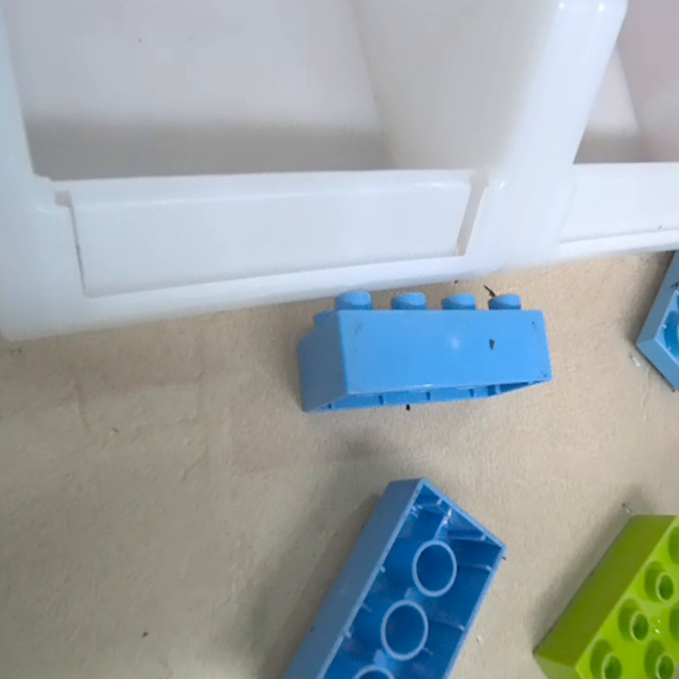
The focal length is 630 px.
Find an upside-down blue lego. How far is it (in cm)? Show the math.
Pixel: (388, 635)
Endpoints: (327, 596), (454, 665)
Size in the image = sqrt((454 - 327)^2 + (665 - 596)^2) = 145 px
Physical size ≈ 3.6 cm
Distance = focal length * physical size / size in the image = 630 * 3.6 / 145 = 15.6 cm
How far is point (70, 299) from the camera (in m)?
0.119
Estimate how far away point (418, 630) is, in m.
0.158
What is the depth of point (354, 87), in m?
0.194
